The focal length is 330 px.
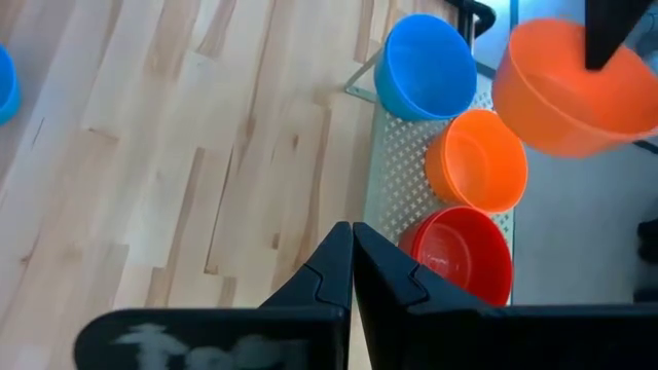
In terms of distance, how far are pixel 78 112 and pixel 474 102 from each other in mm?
500

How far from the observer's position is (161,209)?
0.409 m

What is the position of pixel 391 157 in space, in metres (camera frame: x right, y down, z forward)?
(0.074, -0.030, 0.385)

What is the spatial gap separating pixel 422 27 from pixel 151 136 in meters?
0.350

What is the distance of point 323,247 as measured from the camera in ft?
0.277

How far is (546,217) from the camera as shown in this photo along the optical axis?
6.351 ft

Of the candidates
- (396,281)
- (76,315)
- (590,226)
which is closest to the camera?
(396,281)

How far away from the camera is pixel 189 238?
1.365 feet

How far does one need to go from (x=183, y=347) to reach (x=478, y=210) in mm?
356

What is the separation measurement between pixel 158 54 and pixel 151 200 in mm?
194

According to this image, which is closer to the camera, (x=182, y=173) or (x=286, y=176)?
(x=182, y=173)

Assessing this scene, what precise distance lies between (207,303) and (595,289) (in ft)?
7.959

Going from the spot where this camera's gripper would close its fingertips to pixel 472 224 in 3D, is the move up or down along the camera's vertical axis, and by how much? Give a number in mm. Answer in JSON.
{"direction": "down", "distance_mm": 25}

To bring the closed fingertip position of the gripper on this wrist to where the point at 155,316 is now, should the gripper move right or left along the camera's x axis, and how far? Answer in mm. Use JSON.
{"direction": "left", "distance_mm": 28}

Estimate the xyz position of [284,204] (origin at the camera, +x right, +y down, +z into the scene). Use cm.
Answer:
(-6.0, 2.8, 46.9)

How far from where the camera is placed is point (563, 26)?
27.0 centimetres

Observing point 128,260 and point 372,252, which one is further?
point 128,260

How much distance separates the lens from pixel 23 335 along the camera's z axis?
0.342 metres

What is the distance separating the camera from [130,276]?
0.385 metres

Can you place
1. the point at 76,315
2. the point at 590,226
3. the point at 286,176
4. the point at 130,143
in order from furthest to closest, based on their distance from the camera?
the point at 590,226 → the point at 286,176 → the point at 130,143 → the point at 76,315

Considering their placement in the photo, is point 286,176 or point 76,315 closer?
point 76,315

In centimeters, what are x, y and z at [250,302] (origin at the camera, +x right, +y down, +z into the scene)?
(-9.9, 15.3, 43.1)

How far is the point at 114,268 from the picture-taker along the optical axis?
38.1 cm

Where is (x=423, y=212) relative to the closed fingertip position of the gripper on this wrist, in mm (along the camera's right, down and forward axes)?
(102, 15, 281)

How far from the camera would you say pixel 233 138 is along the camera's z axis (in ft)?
1.502

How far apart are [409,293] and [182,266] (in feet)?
1.322

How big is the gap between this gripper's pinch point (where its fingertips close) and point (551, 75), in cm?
28.1
